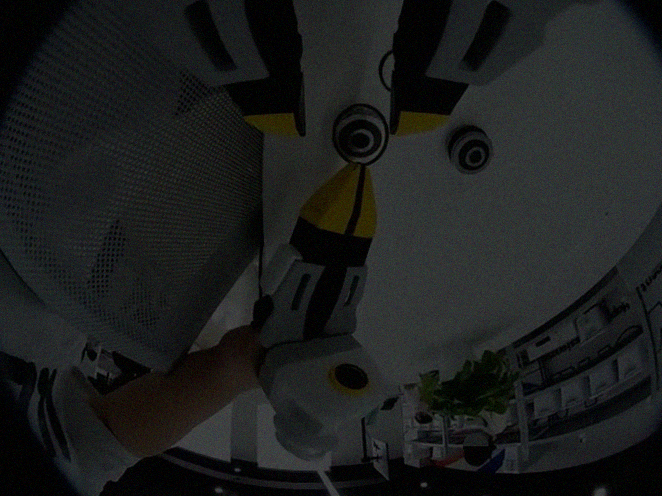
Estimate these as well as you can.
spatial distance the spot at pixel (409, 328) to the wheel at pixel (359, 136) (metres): 0.475
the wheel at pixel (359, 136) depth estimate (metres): 0.155
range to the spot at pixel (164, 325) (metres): 0.171
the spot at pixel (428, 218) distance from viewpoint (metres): 0.241
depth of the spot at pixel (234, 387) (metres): 0.173
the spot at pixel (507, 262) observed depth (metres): 0.312
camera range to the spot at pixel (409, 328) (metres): 0.509
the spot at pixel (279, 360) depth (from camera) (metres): 0.131
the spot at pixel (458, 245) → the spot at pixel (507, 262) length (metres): 0.136
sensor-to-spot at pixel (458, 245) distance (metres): 0.278
